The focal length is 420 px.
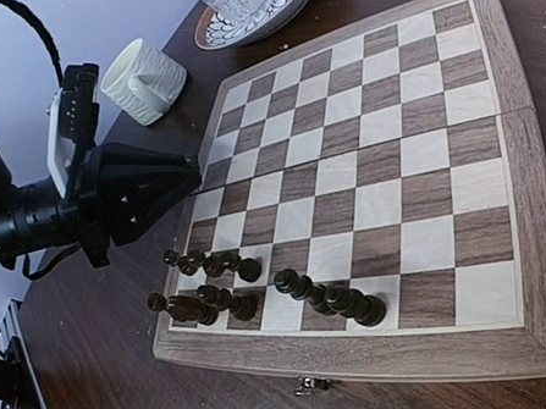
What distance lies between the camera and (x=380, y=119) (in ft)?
0.877

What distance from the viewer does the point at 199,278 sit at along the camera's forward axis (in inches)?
12.27

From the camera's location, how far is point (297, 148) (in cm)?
30.6

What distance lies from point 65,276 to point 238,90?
371 millimetres

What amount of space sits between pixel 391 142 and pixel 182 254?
0.190 metres

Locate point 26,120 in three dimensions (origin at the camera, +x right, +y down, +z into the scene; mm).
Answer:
(-437, -148, 635)

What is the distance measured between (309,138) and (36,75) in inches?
22.84

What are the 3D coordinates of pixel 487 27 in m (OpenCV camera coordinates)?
(0.146, -0.124, 0.241)

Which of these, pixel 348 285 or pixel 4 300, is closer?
pixel 348 285

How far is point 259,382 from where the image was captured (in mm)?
265

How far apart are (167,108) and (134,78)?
0.209ft

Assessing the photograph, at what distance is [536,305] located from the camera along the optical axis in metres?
0.157

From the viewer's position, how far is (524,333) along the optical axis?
156 millimetres

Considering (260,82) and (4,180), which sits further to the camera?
(260,82)

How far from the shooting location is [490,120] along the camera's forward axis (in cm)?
21.3

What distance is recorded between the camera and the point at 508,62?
8.65 inches

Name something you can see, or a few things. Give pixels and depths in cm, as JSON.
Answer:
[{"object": "board", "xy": [393, 165], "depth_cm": 24.4}]
